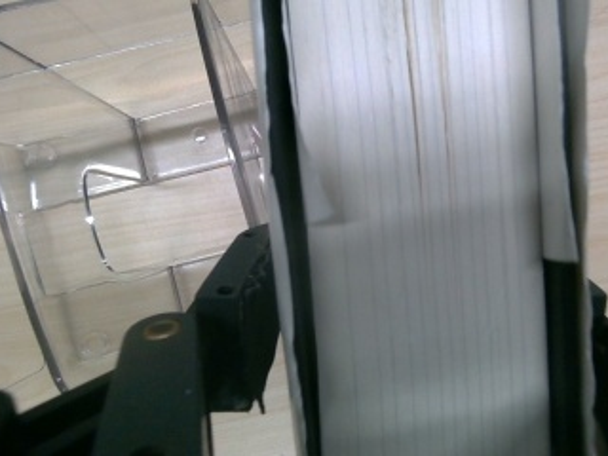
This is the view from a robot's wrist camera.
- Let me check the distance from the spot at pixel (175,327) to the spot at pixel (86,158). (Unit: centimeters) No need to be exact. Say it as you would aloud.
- Twenty-four centimetres
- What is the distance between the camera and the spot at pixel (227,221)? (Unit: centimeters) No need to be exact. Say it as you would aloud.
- Twenty-seven centimetres
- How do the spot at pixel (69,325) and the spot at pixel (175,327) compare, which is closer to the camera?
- The spot at pixel (175,327)
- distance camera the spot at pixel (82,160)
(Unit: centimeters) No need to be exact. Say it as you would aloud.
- Twenty-seven centimetres
